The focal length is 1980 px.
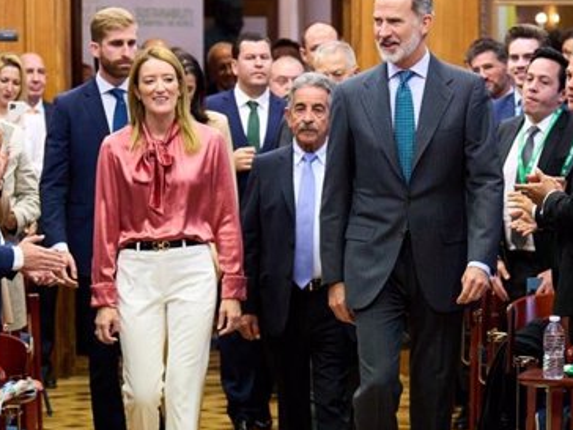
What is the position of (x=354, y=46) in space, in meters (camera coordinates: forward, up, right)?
(12.85, 1.09, 0.44)

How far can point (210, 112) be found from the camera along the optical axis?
10.2 metres

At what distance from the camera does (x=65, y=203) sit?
912cm

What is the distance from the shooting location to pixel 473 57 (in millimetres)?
10924

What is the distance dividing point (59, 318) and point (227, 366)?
9.54ft

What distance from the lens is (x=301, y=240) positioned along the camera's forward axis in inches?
325

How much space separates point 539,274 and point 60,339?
4597 millimetres

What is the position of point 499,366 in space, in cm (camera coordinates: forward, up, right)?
(812, -62, 88)

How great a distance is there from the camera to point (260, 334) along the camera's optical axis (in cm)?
863

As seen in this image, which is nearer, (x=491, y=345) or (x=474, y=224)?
(x=474, y=224)

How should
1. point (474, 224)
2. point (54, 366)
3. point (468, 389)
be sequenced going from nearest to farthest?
1. point (474, 224)
2. point (468, 389)
3. point (54, 366)

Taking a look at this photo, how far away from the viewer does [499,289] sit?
842 cm

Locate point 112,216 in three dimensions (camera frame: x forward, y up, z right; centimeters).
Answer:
(781, -1, -69)

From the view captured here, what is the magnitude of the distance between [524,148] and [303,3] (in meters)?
14.7

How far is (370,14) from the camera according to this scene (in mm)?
12796

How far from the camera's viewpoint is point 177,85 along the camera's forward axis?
789 cm

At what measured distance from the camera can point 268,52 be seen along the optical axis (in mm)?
10985

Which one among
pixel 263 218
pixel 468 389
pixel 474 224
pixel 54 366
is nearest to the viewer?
pixel 474 224

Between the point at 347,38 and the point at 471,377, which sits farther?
the point at 347,38

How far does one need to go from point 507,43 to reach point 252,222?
3047 millimetres

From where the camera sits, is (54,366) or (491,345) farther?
(54,366)

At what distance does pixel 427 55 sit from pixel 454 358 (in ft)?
3.65

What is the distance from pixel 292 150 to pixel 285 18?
46.7ft
